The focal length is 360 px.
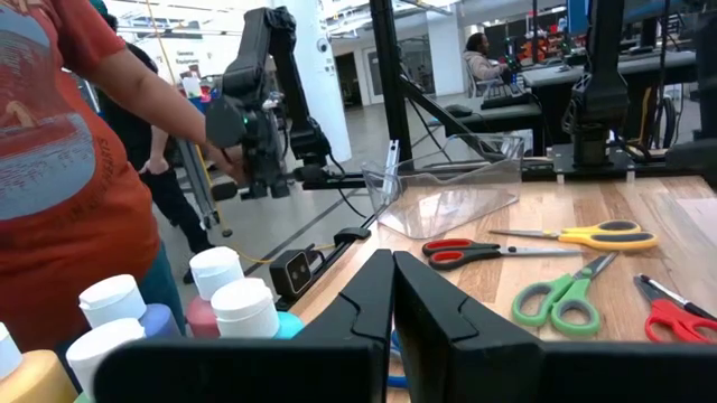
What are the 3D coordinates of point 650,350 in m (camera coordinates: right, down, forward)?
(0.028, 0.014, 0.035)

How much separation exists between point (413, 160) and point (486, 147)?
14.8 cm

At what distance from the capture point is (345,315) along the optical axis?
0.218 ft

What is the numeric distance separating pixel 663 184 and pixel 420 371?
2.390 ft

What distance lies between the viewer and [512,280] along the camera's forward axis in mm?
425

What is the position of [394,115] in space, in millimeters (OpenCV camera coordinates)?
(77, -186, 772)

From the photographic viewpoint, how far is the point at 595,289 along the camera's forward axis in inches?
15.06

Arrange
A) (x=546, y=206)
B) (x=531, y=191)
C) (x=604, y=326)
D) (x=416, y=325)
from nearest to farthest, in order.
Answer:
(x=416, y=325), (x=604, y=326), (x=546, y=206), (x=531, y=191)

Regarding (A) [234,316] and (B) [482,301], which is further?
(B) [482,301]

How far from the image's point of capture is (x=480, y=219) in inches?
23.67

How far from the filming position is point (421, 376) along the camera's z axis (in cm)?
7.4

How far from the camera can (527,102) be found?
1211 millimetres

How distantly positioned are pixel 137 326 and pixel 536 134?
1217mm

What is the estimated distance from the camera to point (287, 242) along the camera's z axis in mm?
2481

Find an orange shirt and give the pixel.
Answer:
[62, 168]

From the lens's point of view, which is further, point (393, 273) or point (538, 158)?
point (538, 158)

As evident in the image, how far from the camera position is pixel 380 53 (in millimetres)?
743
